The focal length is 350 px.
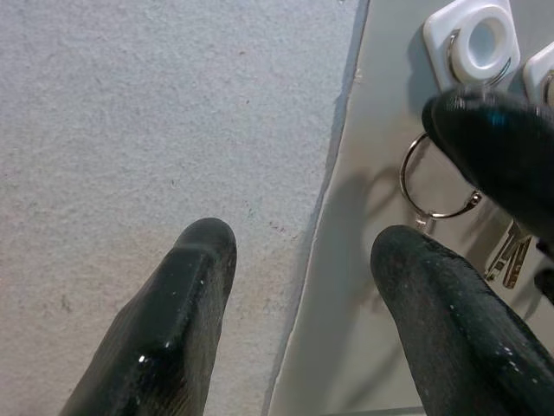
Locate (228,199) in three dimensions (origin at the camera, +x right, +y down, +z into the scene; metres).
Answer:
(-0.023, -0.003, 0.158)

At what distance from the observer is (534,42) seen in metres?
0.173

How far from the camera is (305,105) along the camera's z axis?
0.505ft

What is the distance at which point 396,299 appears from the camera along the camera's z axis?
9.2 cm

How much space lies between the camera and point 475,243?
0.203 metres

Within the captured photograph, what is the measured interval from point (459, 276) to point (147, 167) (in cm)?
12.0

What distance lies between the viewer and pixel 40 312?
0.496 ft

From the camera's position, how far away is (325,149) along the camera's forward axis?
0.532 feet

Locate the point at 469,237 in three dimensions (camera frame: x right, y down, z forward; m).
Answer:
(0.108, 0.017, 0.200)

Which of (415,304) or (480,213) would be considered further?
(480,213)

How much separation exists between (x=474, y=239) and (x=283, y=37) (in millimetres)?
152

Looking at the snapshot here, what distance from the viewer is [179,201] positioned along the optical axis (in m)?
0.152

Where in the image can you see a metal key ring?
(404, 182)

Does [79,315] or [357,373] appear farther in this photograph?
[357,373]

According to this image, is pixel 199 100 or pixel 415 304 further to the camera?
pixel 199 100

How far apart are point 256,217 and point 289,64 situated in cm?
6.8

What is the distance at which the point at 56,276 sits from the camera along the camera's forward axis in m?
0.149

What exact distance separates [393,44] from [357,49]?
0.017m
